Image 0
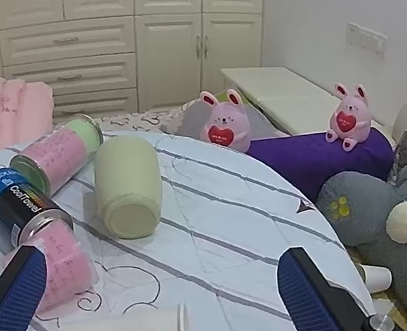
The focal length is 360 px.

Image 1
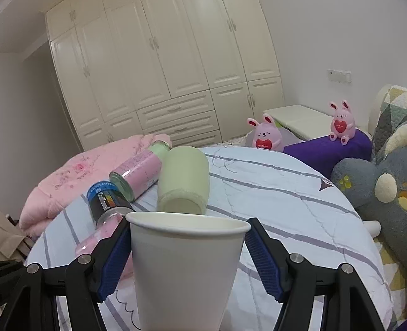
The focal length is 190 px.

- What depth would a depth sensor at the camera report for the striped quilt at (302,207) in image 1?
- Depth: 0.22 m.
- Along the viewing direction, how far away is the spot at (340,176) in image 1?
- Roughly 0.56 m.
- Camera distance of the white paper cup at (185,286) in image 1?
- 0.08 m, roughly.
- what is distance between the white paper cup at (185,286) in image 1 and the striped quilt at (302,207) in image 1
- That's roughly 0.20 m.
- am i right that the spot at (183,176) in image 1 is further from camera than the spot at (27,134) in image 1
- no
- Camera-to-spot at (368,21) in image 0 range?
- Around 1.26 m.
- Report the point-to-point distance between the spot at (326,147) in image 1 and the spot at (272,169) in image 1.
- Roughly 0.46 m in a straight line.
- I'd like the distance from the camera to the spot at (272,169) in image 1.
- It's about 0.31 m away.
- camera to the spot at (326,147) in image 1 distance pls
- That's 0.61 m.
